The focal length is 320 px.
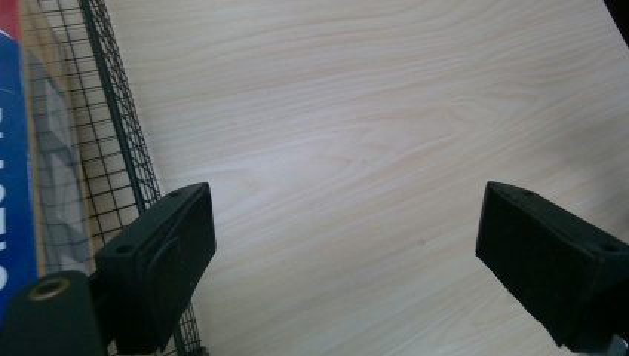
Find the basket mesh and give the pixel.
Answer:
[112, 149]

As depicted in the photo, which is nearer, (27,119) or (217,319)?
(27,119)

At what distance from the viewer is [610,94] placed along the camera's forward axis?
0.39 metres

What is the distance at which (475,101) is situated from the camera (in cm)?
32.8

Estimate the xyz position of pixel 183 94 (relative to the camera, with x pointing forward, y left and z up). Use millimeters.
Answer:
(250, 102, 65)

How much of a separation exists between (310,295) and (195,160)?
13.4 cm

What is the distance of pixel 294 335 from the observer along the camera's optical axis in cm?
23.4

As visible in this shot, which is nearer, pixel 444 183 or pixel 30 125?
pixel 30 125

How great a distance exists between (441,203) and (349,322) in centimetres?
13.2

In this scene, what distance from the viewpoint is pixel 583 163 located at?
348 millimetres

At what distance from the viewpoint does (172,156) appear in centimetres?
23.8

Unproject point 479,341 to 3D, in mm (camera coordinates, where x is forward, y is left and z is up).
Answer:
(271, -140, -139)

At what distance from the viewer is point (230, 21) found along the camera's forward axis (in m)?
0.27

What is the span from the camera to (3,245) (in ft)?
0.38

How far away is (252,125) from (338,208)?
97 mm

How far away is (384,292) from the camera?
0.26m

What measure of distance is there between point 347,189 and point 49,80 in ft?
0.69

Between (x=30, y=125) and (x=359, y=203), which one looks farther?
(x=359, y=203)
